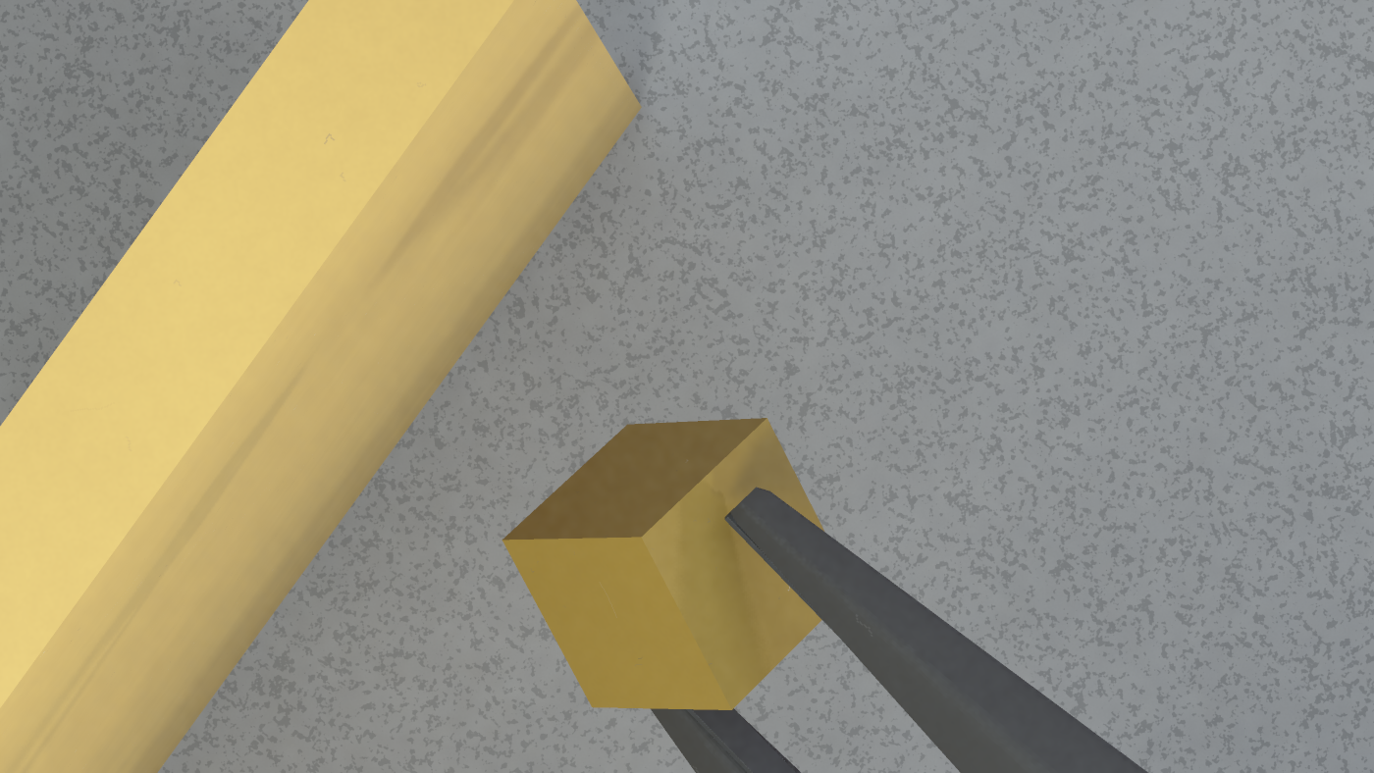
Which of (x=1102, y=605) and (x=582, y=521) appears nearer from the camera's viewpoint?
(x=582, y=521)

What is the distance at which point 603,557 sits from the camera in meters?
0.667

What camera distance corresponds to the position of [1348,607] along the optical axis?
167.0 cm

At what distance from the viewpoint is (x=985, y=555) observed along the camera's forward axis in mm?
1669

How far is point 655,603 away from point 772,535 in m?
0.020

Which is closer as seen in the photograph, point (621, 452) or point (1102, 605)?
point (621, 452)

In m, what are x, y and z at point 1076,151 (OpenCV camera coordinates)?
(0.137, -0.083, 1.663)

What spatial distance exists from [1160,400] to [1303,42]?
0.445ft

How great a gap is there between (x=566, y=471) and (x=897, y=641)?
101.5 cm

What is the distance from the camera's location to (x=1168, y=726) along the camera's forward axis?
5.484ft

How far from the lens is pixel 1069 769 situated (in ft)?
2.132

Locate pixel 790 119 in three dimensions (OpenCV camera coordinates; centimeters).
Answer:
(3.6, -9.4, 166.3)

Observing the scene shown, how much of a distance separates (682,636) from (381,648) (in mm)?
1012

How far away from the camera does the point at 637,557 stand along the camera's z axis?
2.172ft

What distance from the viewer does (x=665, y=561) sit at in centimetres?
66.2

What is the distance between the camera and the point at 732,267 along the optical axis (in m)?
1.665

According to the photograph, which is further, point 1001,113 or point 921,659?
point 1001,113

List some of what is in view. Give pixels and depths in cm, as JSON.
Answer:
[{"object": "cube", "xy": [665, 566], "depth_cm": 66.2}]
